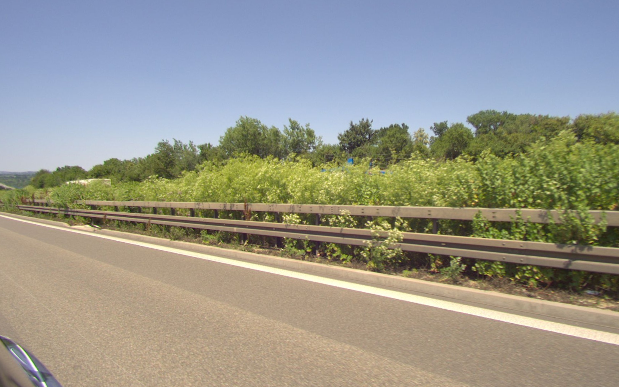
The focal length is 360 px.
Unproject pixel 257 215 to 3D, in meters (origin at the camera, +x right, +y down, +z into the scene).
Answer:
(-1.33, 0.53, 9.23)

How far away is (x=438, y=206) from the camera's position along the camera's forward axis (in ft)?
19.1

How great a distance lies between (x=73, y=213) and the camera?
61.0 ft

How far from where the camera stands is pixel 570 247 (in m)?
4.43

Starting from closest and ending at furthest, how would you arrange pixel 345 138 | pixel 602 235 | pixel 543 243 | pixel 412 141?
pixel 602 235
pixel 543 243
pixel 412 141
pixel 345 138

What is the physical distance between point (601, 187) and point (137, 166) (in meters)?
84.8

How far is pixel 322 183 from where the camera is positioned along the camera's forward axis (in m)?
7.88

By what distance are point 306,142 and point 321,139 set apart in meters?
3.64

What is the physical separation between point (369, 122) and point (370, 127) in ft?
1.54

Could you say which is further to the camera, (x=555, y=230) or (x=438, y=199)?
(x=438, y=199)

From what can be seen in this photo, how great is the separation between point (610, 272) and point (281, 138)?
41.8 meters

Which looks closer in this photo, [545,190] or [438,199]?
[545,190]

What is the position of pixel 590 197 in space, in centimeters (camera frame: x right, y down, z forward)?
(360, 5, 452)

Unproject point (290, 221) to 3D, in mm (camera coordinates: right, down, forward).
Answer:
(-473, 674, 8894)

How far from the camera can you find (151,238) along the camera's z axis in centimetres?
1120

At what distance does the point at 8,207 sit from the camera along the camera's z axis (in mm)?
29506

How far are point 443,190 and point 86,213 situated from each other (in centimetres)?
1704

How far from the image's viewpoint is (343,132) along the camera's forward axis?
3967 cm

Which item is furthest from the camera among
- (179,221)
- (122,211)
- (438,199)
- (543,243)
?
(122,211)

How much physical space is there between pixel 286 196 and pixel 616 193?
20.3 feet

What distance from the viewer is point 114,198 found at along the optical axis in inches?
722

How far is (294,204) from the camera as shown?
7.94 metres

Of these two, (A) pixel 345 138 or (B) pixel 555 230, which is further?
(A) pixel 345 138
